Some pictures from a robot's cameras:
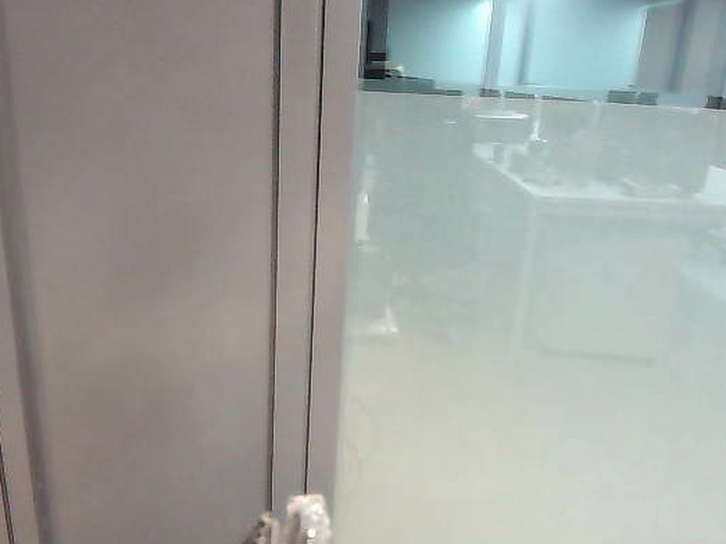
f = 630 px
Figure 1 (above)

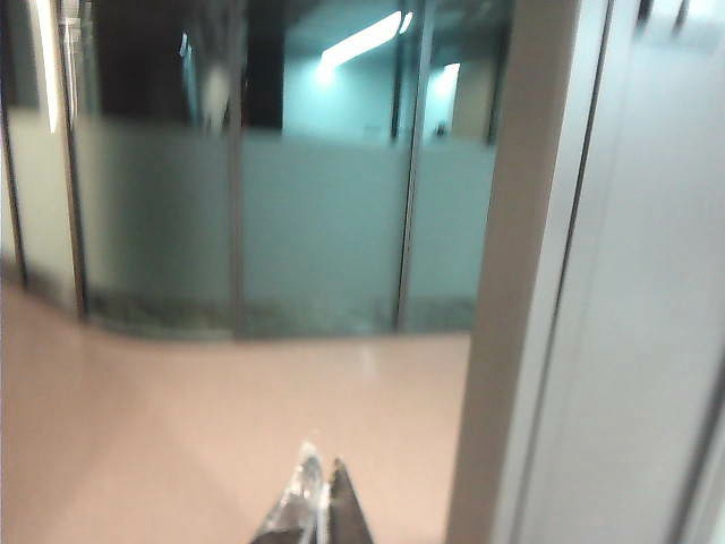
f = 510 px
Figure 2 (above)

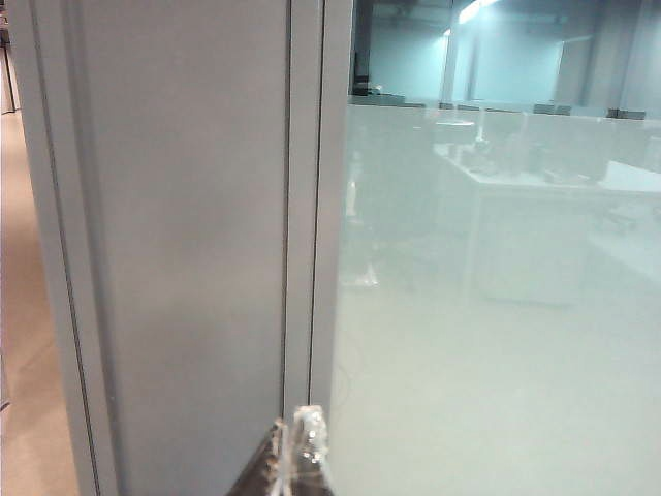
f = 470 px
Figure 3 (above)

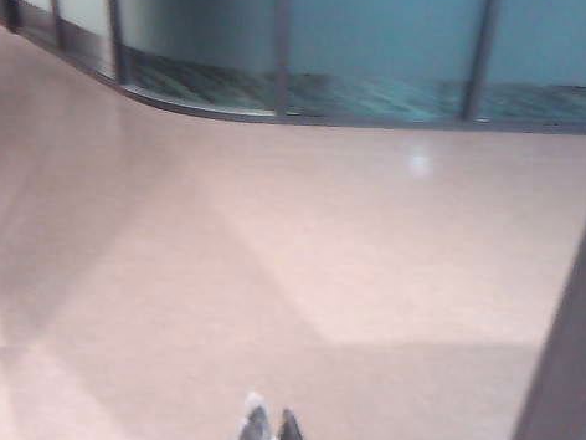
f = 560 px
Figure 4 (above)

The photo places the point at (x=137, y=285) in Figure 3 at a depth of 50 centimeters.
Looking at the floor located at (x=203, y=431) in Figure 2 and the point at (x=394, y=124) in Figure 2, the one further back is the point at (x=394, y=124) in Figure 2.
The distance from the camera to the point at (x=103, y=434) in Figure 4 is 117 centimeters.
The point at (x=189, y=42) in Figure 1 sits 43 centimeters from the camera.
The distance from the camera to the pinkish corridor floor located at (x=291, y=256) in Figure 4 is 173 centimeters.
